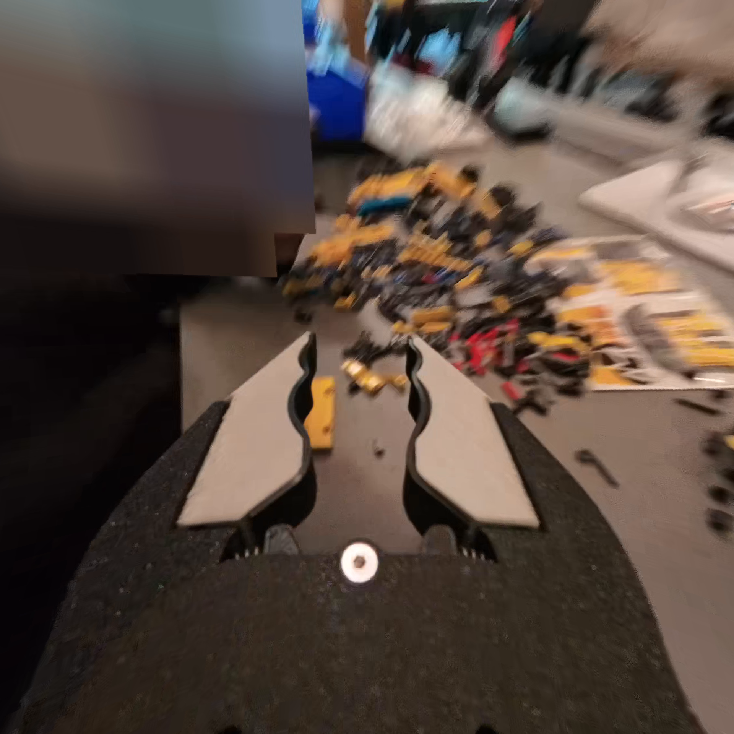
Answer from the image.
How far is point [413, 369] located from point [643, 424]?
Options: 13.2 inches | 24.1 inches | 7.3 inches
7.3 inches
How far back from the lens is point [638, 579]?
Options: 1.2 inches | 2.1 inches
2.1 inches
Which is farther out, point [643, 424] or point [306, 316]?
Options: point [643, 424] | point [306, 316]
point [306, 316]
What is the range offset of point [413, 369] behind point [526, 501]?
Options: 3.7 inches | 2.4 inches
2.4 inches
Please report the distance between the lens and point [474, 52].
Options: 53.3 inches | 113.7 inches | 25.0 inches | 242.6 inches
25.0 inches
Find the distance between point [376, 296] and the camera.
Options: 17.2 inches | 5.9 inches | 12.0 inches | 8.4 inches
12.0 inches
